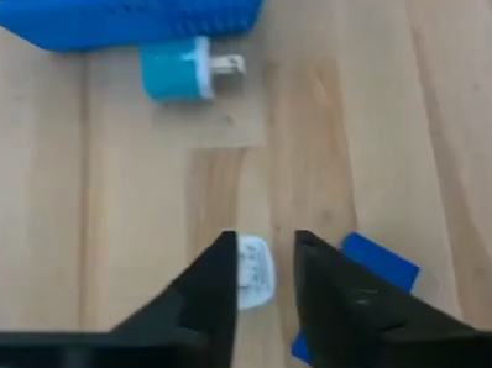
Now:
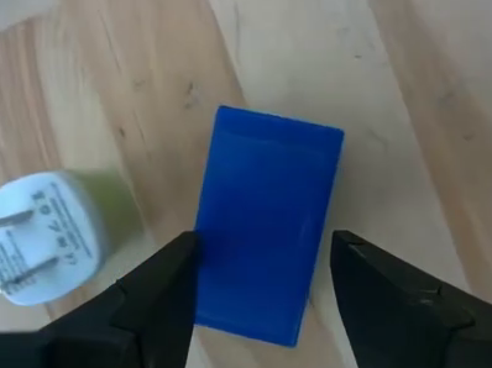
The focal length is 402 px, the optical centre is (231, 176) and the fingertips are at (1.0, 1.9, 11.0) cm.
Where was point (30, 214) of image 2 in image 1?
[242, 256]
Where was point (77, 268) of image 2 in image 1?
[258, 295]
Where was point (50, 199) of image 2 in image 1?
[256, 251]
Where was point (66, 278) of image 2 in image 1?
[251, 299]
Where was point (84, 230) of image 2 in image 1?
[270, 273]
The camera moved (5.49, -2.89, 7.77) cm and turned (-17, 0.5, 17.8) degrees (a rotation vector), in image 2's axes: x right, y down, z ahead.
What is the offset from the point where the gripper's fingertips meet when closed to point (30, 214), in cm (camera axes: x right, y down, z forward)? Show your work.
In image 1: (242, 256)
Lens distortion: small
Without the rotation = (242, 256) rotated by (17, -0.5, -17.8) degrees = (244, 131)
Disparity in x = 244 - 30 = 214 px
Pixels from centre = 244 - 231 = 13 px
Depth = (focal length * move right - pixels from centre * move ahead) / disparity = (402 * 5.49 - 13 * 7.77) / 214 = (2206.98 - 101.01) / 214 = 2105.97 / 214 = 9.8 cm
Right of the camera = (x - centre x) * depth / focal length = (30 - 231) * 9.8 / 402 = -4.9 cm
Down from the camera = (y - centre y) * depth / focal length = (214 - 176) * 9.8 / 402 = 0.9 cm
Offset = (right, down, depth) - fingertips = (-4.9, 0.9, 9.8) - (1.0, 1.9, 11.0) = (-5.9, -1.0, -1.2) cm
Between the fingers? no
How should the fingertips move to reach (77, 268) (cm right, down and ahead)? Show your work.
In image 1: (258, 295)
Lens distortion: small
Without the rotation = (258, 295) rotated by (17, -0.5, -17.8) degrees = (269, 161)
Disparity in x = 269 - 77 = 192 px
Pixels from centre = 269 - 231 = 38 px
Depth = (focal length * move right - pixels from centre * move ahead) / disparity = (402 * 5.49 - 38 * 7.77) / 192 = (2206.98 - 295.26) / 192 = 1911.72 / 192 = 10.0 cm
Right of the camera = (x - centre x) * depth / focal length = (77 - 231) * 10.0 / 402 = -3.8 cm
Down from the camera = (y - centre y) * depth / focal length = (268 - 176) * 10.0 / 402 = 2.3 cm
Offset = (right, down, depth) - fingertips = (-3.8, 2.3, 10.0) - (1.0, 1.9, 11.0) = (-4.8, 0.4, -1.0) cm
Between the fingers? maybe
